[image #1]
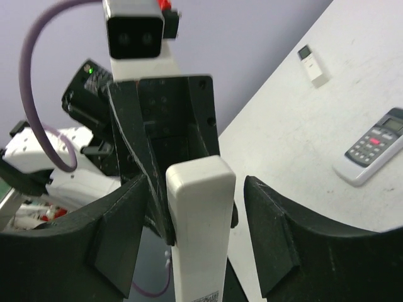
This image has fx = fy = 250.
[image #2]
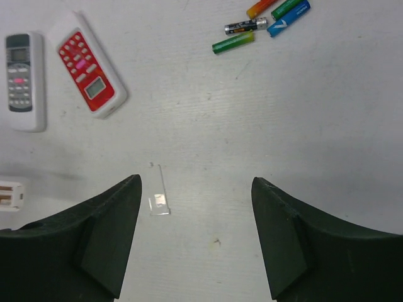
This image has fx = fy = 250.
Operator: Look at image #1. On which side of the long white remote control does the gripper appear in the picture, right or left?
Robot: left
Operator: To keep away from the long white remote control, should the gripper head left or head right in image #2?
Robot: right
